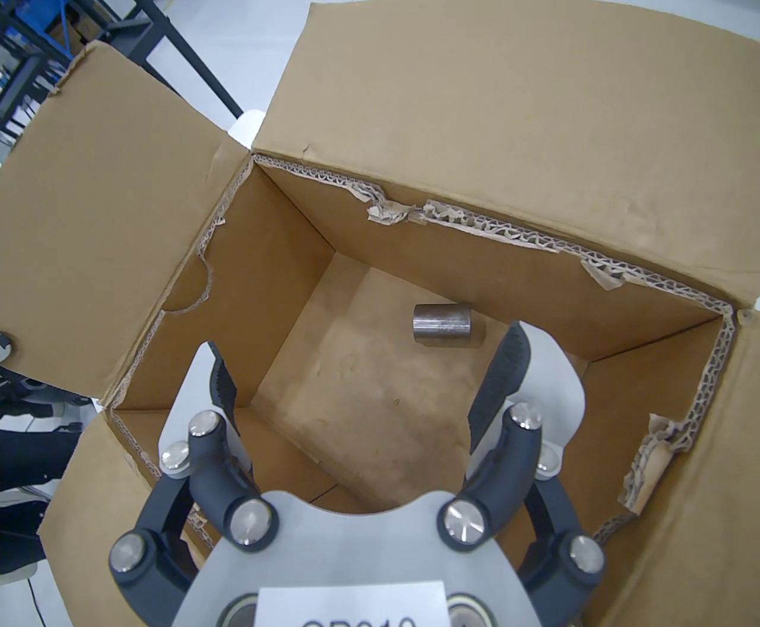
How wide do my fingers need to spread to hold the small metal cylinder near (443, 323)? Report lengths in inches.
2.1 inches.
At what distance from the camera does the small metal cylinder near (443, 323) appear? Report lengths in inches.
10.2 inches.
